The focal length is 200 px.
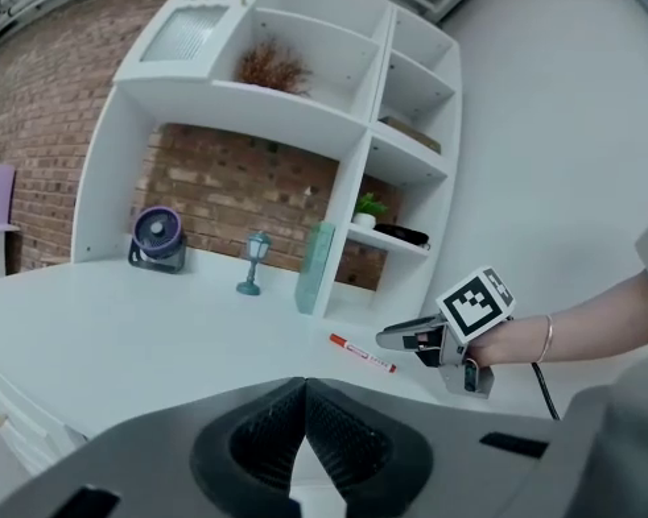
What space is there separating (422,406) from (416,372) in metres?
0.358

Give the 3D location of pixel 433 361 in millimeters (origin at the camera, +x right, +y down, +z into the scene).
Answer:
(168, 150, 260)

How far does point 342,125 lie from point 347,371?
0.556 metres

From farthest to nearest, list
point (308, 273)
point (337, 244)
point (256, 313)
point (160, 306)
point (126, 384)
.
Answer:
1. point (308, 273)
2. point (337, 244)
3. point (256, 313)
4. point (160, 306)
5. point (126, 384)

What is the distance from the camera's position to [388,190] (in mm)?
791

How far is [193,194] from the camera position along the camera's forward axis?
63.2 cm

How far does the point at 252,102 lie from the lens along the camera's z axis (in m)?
0.424

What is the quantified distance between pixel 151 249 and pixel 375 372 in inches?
24.62

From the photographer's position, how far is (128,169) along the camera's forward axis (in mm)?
453

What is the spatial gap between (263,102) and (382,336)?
58.3 centimetres

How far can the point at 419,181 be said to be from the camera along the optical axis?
0.626 m

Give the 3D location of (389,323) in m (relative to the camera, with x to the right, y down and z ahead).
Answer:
(0.219, 0.207, 0.620)

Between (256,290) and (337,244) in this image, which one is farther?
(256,290)

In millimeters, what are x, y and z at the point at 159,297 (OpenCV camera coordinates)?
(-346, 74, 333)

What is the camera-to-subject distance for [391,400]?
0.233ft

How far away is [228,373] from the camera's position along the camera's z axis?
8.07 inches

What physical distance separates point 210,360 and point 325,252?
0.356 m

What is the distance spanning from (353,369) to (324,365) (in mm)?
52

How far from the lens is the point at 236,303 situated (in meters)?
0.442

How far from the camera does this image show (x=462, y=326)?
20.2cm

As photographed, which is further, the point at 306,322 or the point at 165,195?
the point at 165,195

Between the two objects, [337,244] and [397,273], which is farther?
[397,273]

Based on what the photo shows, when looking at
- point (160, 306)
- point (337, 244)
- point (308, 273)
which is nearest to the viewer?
point (160, 306)
